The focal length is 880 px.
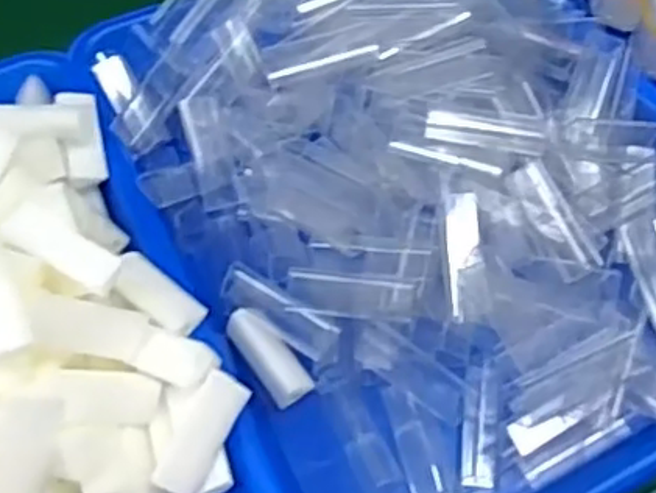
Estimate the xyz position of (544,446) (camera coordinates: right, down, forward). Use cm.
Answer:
(9.4, 8.6, 38.2)

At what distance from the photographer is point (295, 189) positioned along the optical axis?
409 millimetres

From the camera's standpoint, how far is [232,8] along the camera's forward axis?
0.47 meters

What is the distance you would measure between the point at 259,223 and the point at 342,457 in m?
0.11

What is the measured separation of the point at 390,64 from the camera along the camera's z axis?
0.43m

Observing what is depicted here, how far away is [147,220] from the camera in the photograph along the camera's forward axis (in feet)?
1.37

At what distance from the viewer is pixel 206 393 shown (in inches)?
13.76

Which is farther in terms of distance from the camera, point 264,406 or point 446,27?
point 446,27

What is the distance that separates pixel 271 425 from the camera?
0.39m

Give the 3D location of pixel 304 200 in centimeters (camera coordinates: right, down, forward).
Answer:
(-1.0, -2.2, 40.9)

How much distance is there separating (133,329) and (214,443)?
5.5 cm

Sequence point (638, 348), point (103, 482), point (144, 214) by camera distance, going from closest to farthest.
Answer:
point (103, 482) < point (638, 348) < point (144, 214)

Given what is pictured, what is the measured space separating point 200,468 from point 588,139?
224 mm

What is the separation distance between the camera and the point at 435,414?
1.272 feet

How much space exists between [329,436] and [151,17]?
239 millimetres

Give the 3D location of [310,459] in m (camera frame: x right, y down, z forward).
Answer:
(-0.007, 0.090, 0.388)

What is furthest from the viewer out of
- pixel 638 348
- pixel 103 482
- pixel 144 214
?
pixel 144 214

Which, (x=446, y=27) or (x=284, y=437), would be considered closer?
(x=284, y=437)

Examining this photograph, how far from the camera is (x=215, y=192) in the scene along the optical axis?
42.7cm

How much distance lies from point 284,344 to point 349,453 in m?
0.06

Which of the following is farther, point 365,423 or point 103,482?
point 365,423

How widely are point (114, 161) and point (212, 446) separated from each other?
0.505ft

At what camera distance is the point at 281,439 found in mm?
391
